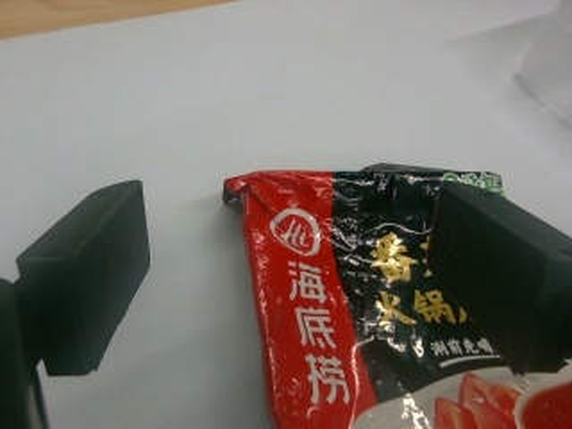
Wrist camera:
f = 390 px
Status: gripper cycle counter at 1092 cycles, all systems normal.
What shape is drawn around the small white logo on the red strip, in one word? Circle
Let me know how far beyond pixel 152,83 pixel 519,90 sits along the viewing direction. about 7.6 cm
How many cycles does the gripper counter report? The gripper counter reports 1092 cycles.
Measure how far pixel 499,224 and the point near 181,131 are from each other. about 18.6 cm
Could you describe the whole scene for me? A shiny packet with a red strip and a black panel lies on a plain white surface, with Chinese writing and a picture of red food on its front. Two dark gripper fingers reach in from the left and right, the right one covering part of the packet. A strip of wood-coloured surface shows at the top left, and part of a pale, translucent object is at the upper right.
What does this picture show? It shows a food packet with Chinese writing lying on a white surface between two dark gripper fingers.
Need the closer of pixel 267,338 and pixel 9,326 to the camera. pixel 9,326
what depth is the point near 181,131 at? about 22.7 cm
